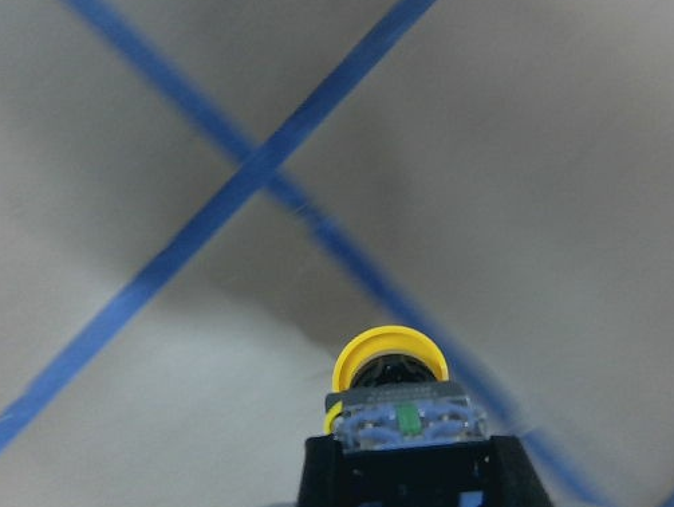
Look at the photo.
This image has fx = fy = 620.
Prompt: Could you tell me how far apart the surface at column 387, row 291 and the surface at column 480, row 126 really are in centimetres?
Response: 7.5 centimeters.

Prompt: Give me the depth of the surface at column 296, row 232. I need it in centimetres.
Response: 24.1 centimeters.

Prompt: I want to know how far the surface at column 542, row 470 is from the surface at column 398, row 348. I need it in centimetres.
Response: 11.5 centimeters.

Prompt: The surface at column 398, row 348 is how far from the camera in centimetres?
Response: 20.1 centimeters.

